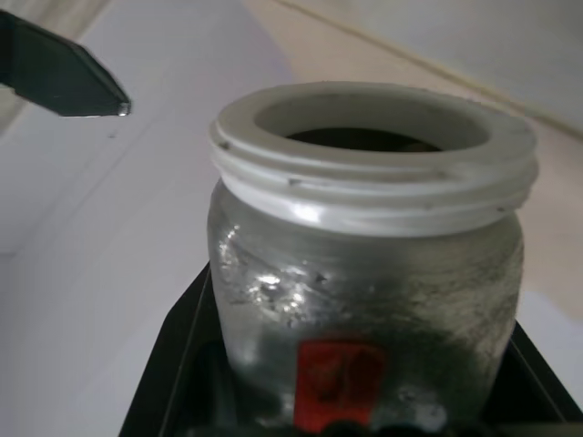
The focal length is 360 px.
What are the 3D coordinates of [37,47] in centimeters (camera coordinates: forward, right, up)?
(14.4, -10.3, 7.0)

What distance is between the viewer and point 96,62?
151mm

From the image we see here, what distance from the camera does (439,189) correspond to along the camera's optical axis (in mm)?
63

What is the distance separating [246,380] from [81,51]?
0.153 m

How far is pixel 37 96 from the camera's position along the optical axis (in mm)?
152

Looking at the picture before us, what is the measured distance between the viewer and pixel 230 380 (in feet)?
0.198

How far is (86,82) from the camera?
0.149 m

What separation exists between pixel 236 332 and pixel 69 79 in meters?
0.146

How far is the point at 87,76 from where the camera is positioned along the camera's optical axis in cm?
14.8

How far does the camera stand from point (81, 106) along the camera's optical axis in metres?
0.153

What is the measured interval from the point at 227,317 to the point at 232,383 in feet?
0.038

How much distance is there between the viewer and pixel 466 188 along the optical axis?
0.065 metres

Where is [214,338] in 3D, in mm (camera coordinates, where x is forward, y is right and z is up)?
(61, -13, -20)

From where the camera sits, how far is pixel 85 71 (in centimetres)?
14.8

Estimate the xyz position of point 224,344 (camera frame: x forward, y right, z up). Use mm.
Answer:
(61, -11, -21)

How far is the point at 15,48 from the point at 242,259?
0.508ft
